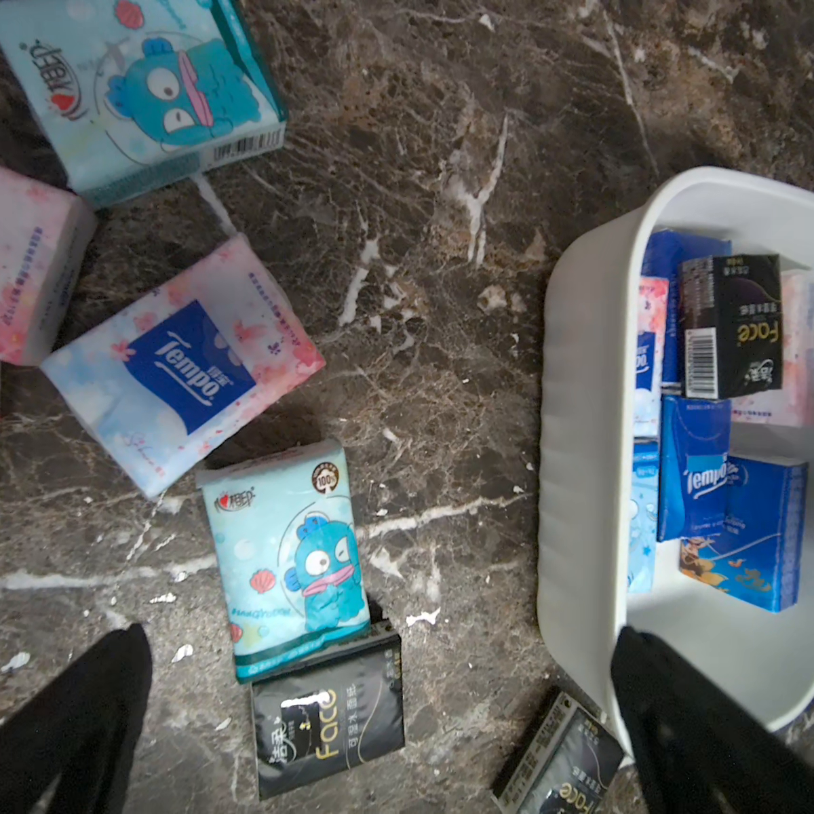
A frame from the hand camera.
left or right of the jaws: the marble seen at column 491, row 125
right
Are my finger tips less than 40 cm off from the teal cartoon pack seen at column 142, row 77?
Yes.
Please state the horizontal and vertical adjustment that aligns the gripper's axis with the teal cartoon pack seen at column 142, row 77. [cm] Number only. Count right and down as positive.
[-7.7, -10.6]
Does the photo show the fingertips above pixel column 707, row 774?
Yes.
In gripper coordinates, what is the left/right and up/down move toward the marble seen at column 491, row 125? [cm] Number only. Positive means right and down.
[4.9, -9.7]
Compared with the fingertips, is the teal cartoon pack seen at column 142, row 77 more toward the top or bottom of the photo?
Top.
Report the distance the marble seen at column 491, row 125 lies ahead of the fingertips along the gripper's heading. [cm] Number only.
19.1
